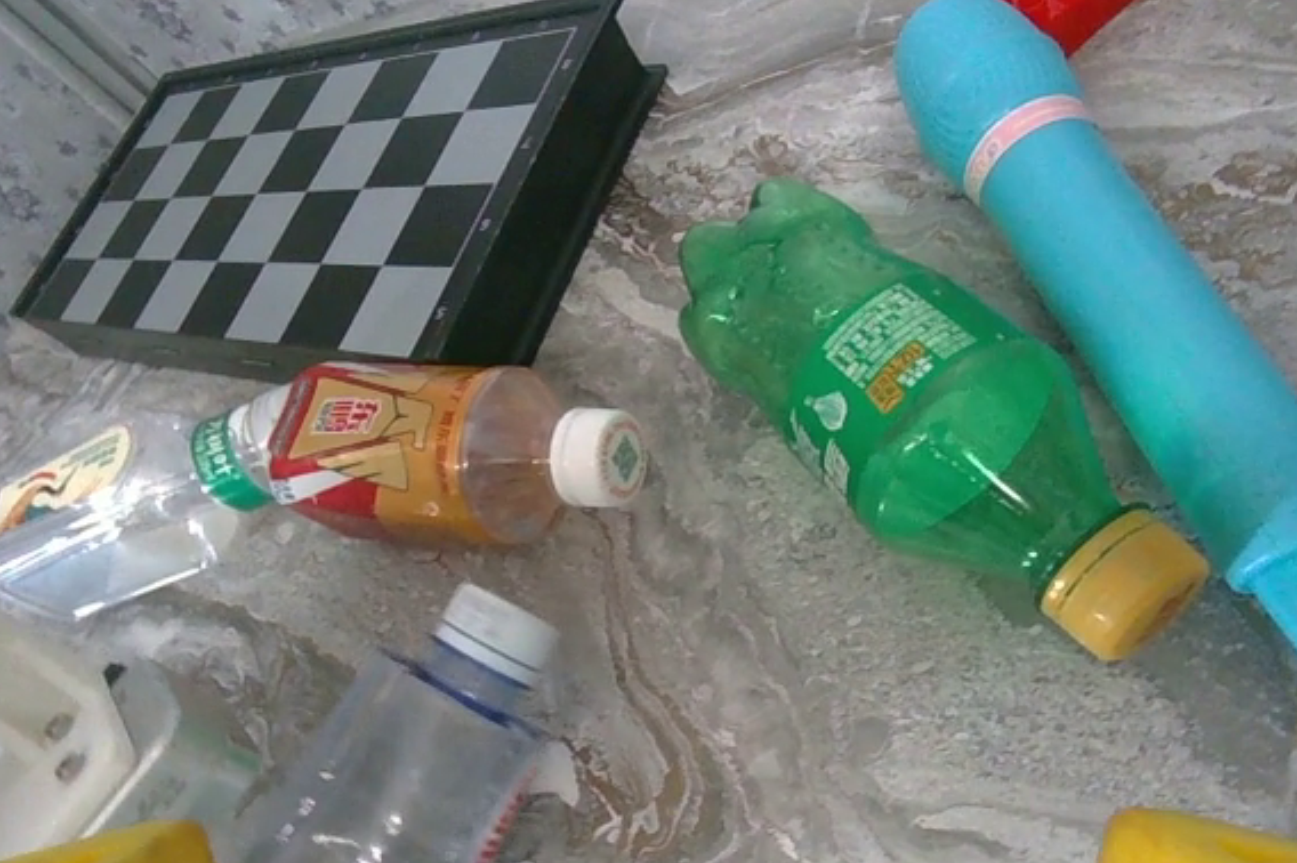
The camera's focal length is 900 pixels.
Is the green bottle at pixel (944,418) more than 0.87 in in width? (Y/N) Y
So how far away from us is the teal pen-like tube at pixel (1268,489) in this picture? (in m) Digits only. 0.187
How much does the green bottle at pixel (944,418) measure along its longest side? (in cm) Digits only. 14.8
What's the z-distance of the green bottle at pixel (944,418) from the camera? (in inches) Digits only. 7.8
